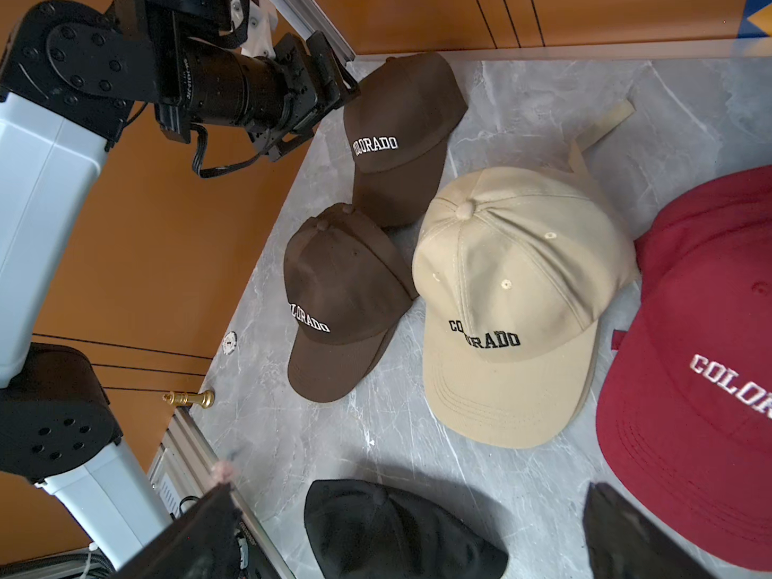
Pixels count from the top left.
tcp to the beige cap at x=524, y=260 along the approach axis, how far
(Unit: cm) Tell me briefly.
21 cm from the fingertips.

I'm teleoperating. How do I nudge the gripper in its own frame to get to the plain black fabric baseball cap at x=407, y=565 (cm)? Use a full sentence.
0 cm left, 25 cm down and 12 cm forward to get there.

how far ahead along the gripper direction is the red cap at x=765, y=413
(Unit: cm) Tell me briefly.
10 cm forward.

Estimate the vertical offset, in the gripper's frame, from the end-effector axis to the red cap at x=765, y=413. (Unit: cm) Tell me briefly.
Move the gripper 7 cm down.

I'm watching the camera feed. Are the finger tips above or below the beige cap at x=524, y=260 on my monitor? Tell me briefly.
In the camera image, the finger tips are below the beige cap at x=524, y=260.

